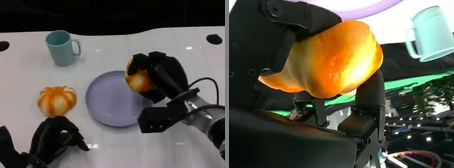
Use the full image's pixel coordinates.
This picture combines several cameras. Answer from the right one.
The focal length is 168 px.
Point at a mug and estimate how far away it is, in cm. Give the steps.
Position in the image: (432, 33)
Edges: (405, 45), (449, 26)
Size in the image = sqrt((449 - 405)**2 + (45 - 26)**2) = 48 px
Actual size ~ 9.5 cm
Distance = focal length * actual size / size in the image = 168 * 9.5 / 48 = 33.2 cm
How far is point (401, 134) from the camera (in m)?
5.361
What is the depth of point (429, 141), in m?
4.932
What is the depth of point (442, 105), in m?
3.980
